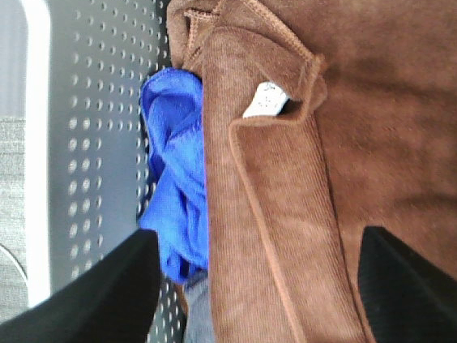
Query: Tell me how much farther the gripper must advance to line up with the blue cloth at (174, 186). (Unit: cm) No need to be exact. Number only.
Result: 13
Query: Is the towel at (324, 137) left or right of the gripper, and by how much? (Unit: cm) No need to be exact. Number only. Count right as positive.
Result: 4
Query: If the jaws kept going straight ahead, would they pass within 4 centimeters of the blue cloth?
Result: No
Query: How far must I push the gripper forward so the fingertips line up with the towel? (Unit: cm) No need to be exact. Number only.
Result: 11
